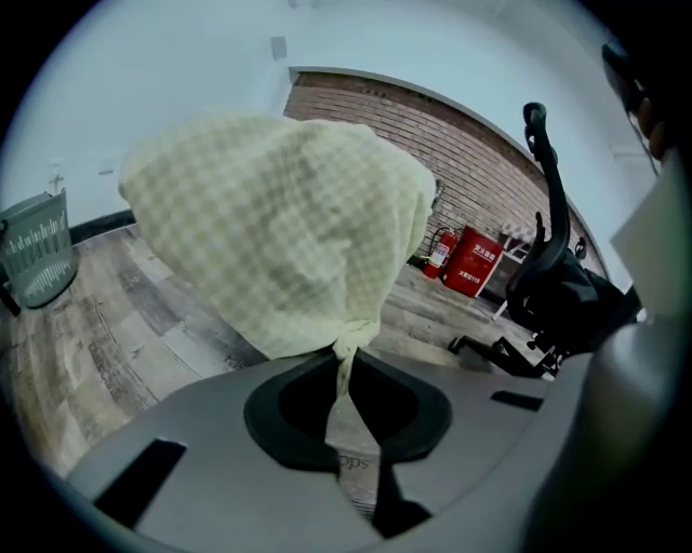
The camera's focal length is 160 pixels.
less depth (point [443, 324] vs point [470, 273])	Point [443, 324].
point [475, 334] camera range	27.6 inches.
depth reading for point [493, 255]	39.2 inches.
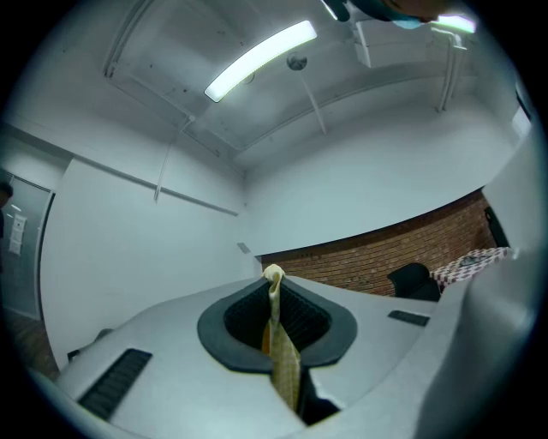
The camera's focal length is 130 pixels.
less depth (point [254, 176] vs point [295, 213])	Point [295, 213].
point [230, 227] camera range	71.4 inches.
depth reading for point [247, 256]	73.2 inches.
